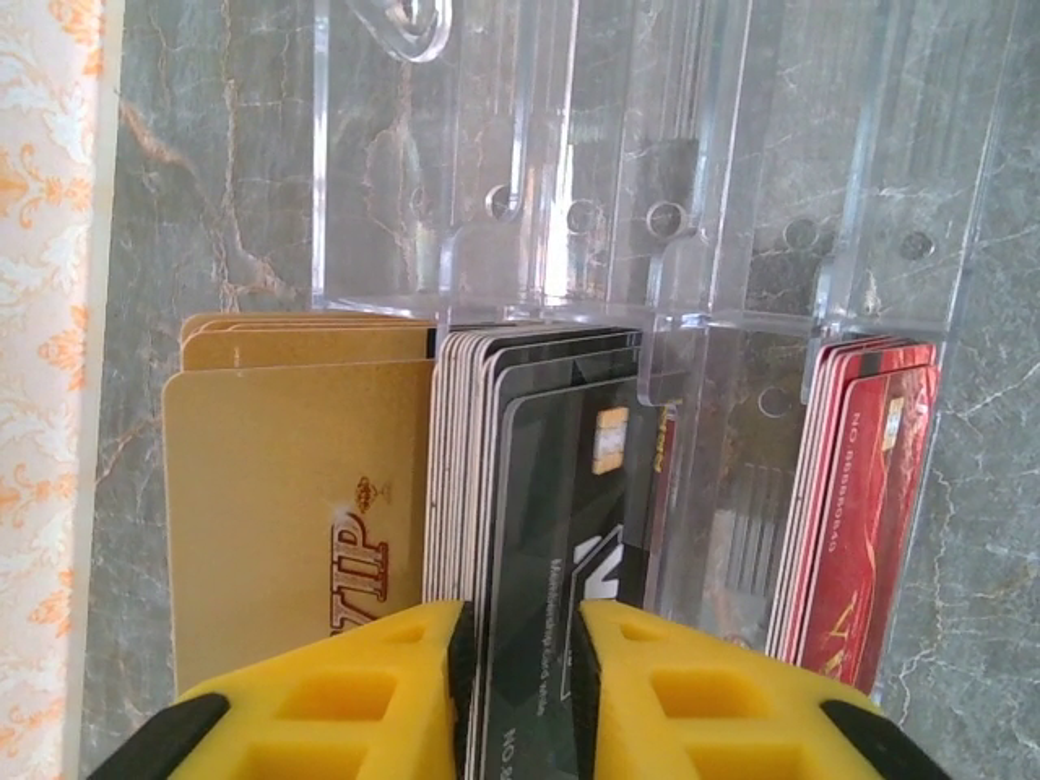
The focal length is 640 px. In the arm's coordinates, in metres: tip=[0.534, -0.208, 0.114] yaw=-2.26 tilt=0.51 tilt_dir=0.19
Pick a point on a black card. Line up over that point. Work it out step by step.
Black card: pixel (561, 488)
Where the gripper would land: (522, 625)
Gap right in the image ≈ 0.003 m
Gap up in the image ≈ 0.018 m
Image right, in the arm's axes = (cos(yaw), sin(yaw)) = (cos(-2.26), sin(-2.26)) = (-0.636, -0.772)
Image up, in the arm's axes = (-sin(yaw), cos(yaw)) = (0.772, -0.636)
Move = gap right × image right + gap up × image up = 0.003 × (-0.636, -0.772) + 0.018 × (0.772, -0.636) = (0.012, -0.014) m
Target = tip + move = (0.534, -0.208) + (0.012, -0.014) = (0.546, -0.222) m
Length of the move = √(0.012² + (-0.014)²) = 0.018 m
Already lined up (within 0.02 m)? 0.018 < 0.02, so yes
